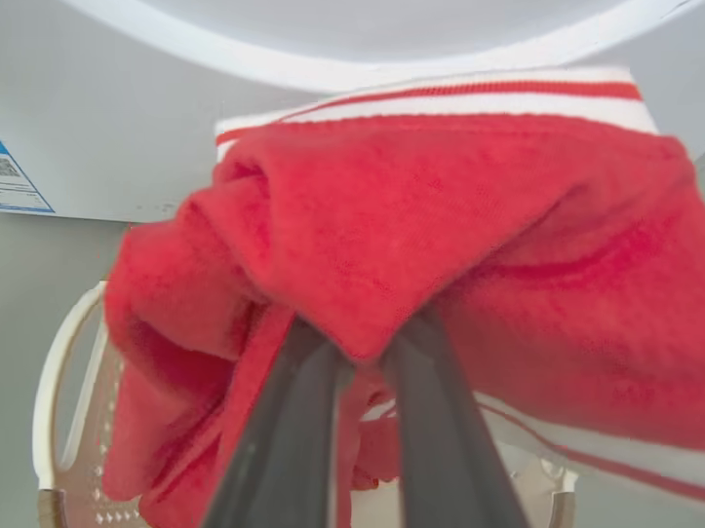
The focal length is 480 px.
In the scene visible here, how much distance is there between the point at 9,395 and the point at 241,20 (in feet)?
1.175

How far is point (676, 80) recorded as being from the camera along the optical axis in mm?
281

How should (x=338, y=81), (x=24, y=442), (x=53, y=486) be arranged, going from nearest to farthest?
(x=53, y=486) → (x=338, y=81) → (x=24, y=442)

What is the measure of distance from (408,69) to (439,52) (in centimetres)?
2.2

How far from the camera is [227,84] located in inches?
11.74

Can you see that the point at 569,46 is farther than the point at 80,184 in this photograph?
No

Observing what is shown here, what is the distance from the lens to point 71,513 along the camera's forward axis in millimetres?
263

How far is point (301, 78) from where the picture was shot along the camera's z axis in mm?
298

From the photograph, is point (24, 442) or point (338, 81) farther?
point (24, 442)

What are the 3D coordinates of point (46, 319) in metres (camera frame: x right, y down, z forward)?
(-0.271, 0.048, 0.440)

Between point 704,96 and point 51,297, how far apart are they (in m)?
0.546

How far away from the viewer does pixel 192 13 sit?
272 mm

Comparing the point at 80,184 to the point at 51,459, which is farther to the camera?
the point at 80,184

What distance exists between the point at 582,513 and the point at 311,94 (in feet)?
1.359

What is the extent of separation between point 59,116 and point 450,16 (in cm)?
26.9

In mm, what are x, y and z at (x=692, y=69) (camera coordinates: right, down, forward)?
(209, -119, 272)

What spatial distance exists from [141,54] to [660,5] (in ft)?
0.977

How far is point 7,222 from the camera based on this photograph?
0.470m

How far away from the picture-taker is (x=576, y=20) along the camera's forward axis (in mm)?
263

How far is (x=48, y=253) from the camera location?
464 mm

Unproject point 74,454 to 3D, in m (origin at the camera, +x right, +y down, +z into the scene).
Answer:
(-0.154, 0.105, 0.280)

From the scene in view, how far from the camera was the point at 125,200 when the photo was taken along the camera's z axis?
1.396 feet

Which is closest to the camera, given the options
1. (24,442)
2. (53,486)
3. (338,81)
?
(53,486)
